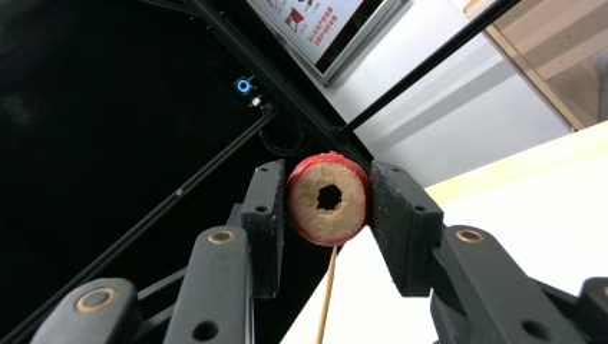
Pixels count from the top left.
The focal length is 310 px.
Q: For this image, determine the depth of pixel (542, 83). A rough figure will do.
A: I'd say 130 cm.
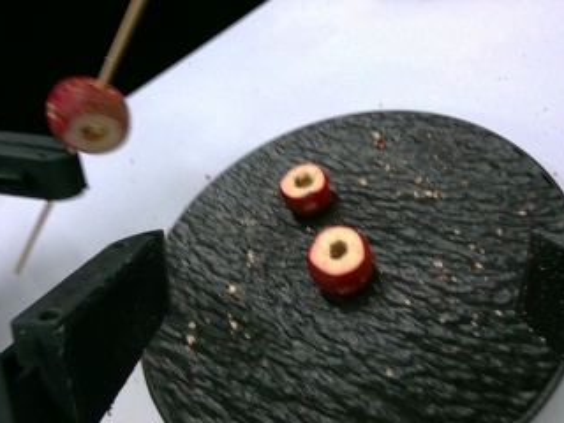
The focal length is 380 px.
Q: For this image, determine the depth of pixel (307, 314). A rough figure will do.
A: I'd say 18 cm.
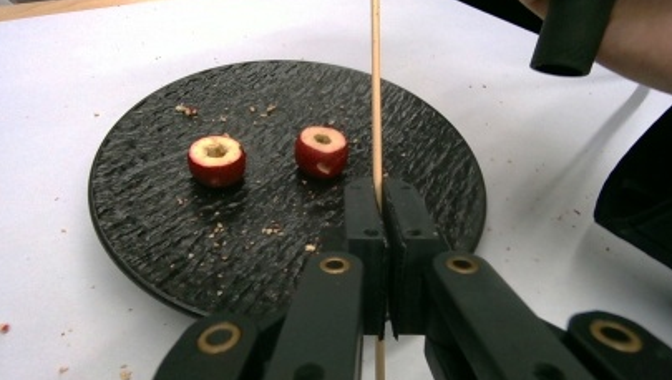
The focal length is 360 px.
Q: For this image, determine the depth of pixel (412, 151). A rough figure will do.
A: I'd say 23 cm.
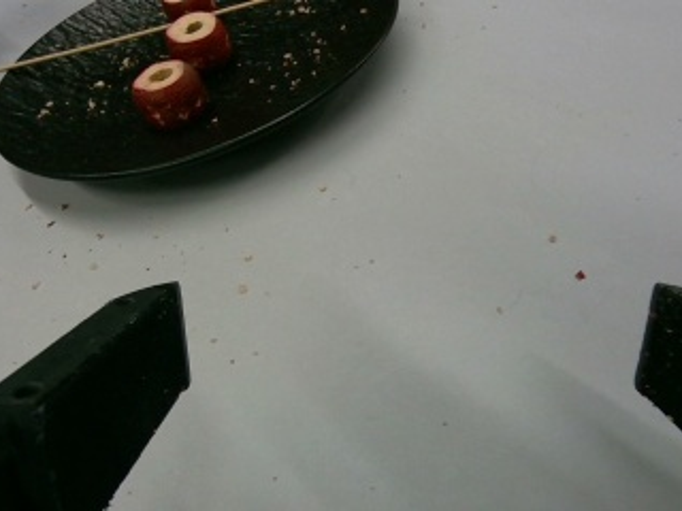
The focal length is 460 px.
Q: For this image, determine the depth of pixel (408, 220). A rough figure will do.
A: I'd say 16 cm.
